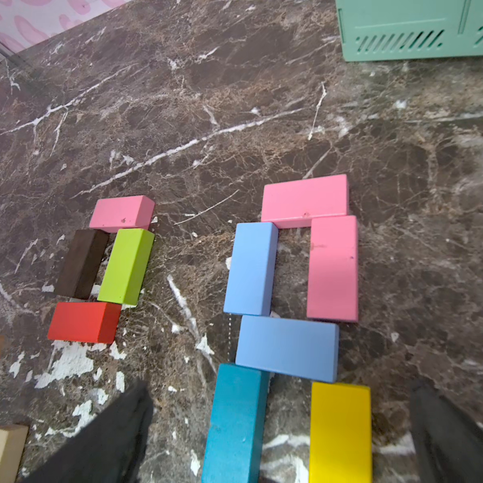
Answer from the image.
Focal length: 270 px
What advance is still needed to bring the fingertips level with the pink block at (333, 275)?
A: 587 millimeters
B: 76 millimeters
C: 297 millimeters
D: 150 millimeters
B
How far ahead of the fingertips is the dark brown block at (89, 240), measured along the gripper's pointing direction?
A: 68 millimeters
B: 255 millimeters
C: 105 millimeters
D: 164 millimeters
D
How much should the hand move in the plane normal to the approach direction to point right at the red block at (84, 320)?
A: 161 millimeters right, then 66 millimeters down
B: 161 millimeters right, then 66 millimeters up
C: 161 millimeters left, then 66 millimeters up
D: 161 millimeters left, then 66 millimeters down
D
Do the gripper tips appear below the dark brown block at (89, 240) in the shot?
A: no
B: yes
B
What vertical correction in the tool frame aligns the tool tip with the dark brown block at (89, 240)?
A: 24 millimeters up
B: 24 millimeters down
B
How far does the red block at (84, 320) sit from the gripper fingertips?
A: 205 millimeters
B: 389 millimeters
A
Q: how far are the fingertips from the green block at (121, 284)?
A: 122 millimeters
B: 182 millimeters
B
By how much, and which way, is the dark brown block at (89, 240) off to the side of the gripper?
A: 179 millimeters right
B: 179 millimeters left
B
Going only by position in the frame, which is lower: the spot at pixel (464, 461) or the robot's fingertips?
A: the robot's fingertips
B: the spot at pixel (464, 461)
B
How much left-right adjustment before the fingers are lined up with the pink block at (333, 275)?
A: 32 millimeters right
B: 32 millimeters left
A
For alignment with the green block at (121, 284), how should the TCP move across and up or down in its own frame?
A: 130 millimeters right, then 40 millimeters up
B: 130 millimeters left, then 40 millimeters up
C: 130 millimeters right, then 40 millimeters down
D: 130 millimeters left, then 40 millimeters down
D
